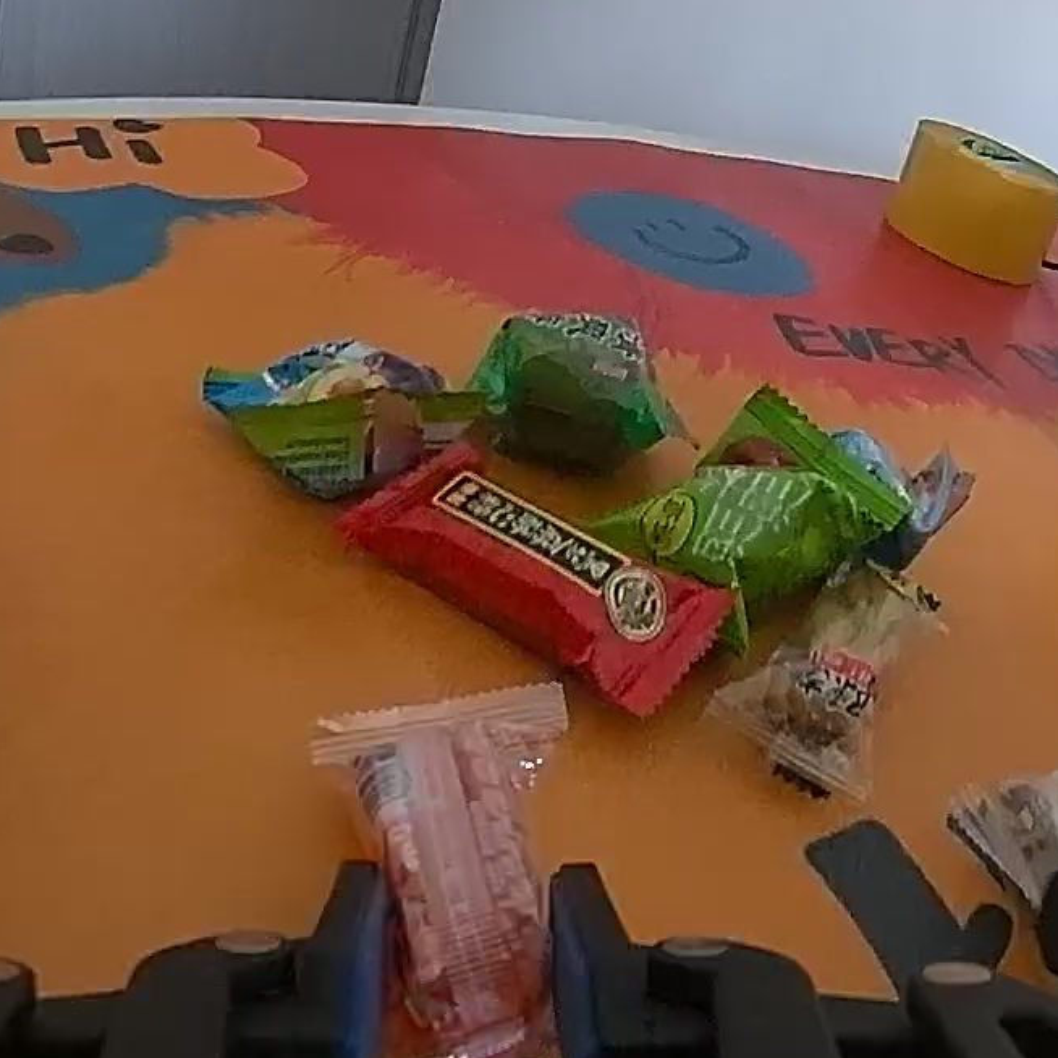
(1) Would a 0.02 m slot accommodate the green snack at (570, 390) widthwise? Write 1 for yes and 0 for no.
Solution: 0
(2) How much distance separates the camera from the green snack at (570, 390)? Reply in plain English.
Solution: From the viewpoint of this photo, the green snack at (570, 390) is 252 mm away.
